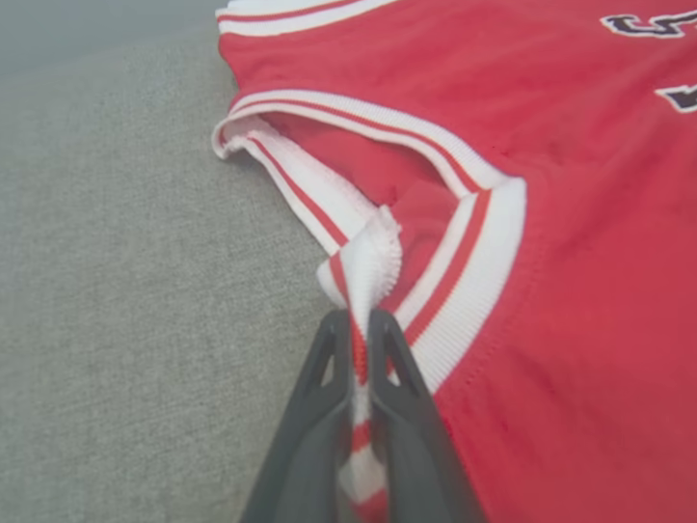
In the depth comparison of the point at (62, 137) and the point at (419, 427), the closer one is the point at (419, 427).
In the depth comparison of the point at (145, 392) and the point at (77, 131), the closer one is the point at (145, 392).
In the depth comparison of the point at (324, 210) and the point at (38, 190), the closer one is the point at (324, 210).
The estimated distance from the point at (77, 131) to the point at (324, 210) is 5 inches.
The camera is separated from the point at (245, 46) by 7 inches.
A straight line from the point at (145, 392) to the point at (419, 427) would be 3 inches long.
